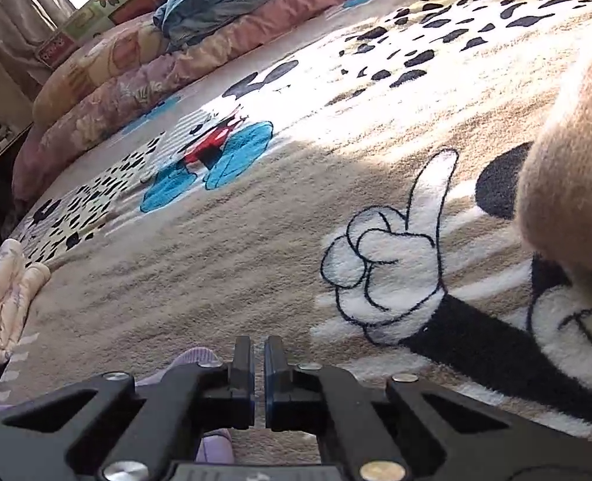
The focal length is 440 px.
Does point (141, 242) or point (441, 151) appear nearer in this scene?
point (441, 151)

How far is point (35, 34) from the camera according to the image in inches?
59.18

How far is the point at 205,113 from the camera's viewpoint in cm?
45.6

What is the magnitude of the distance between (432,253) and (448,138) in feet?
0.292

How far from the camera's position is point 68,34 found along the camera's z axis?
1091mm

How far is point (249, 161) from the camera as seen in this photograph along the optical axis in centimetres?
32.3

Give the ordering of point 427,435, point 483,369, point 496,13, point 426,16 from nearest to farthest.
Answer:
point 427,435 → point 483,369 → point 496,13 → point 426,16

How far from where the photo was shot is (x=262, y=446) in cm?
14.4

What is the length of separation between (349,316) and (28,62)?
6.164 ft

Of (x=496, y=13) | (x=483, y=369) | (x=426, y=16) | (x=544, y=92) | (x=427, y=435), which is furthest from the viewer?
(x=426, y=16)

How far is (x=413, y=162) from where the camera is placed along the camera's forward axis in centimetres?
24.2

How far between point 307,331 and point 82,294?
193 millimetres

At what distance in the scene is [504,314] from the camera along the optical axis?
0.155 meters

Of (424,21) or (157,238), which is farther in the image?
(424,21)

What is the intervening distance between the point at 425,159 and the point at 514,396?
0.147 meters

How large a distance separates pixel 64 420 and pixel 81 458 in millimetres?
15

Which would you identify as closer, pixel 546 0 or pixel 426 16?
pixel 546 0

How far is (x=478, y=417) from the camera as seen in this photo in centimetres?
7.3

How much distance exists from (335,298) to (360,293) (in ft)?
0.040

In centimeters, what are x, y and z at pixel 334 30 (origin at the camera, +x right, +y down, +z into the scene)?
(5.1, -25.3, 48.6)

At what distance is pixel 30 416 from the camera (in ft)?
0.211

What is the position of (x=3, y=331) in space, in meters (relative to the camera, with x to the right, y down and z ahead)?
(-0.237, 0.075, 0.294)

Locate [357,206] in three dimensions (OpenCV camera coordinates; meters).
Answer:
(0.033, -0.018, 0.235)
